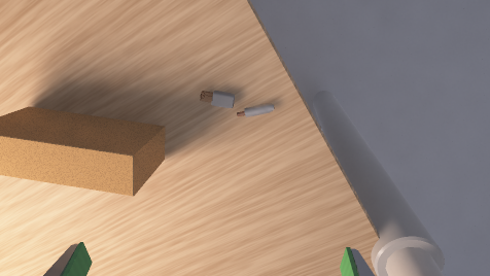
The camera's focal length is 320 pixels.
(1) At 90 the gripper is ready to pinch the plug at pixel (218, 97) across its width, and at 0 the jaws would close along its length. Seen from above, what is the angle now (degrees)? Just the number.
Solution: 8
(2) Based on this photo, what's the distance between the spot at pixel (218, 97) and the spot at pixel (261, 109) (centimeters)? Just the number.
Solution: 5.4
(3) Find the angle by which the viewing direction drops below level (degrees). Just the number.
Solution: 69
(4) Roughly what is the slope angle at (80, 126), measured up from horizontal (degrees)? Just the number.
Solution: 90
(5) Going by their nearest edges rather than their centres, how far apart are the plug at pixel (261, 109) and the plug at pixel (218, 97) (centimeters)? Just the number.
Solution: 0.8
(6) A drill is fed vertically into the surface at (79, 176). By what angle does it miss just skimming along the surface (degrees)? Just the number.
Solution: 90
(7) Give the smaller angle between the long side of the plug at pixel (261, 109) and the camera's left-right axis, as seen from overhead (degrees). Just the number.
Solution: 14
